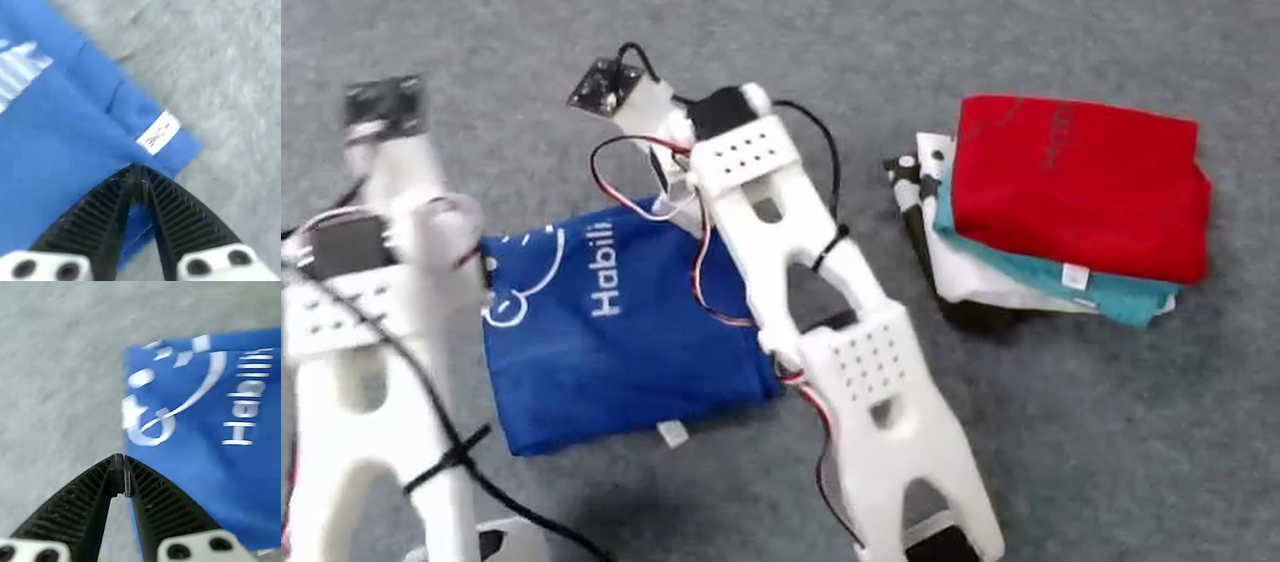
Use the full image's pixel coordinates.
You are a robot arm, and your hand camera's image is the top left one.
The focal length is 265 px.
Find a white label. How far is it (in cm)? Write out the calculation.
Pixel: (158, 133)
Edges: (144, 149), (175, 117)
Span in the image = √((175 − 144)² + (149 − 117)²) = 45 px
Real span ≈ 2.1 cm
Distance from the camera = focal length × real span ÷ span in the image = 265 × 2.1 ÷ 45 = 12.4 cm
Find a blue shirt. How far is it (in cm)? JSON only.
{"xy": [46, 146], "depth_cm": 12.0}
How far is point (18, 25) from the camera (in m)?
0.109
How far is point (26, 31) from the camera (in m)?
0.110
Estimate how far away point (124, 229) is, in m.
0.110
